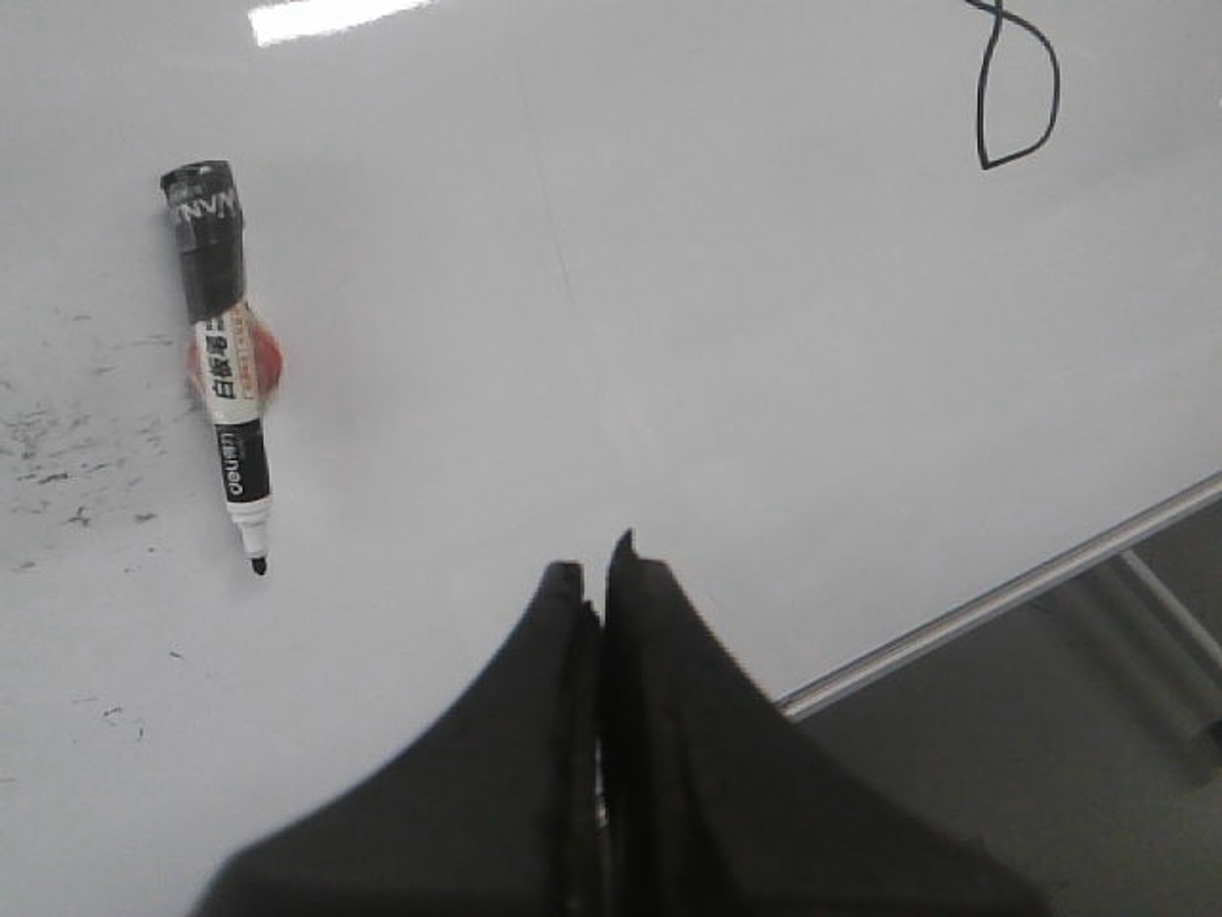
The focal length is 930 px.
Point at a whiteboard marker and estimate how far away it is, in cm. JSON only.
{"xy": [201, 195], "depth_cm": 28.0}
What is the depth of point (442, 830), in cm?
6.2
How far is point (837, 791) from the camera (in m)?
0.070
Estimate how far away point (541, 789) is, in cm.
6.8
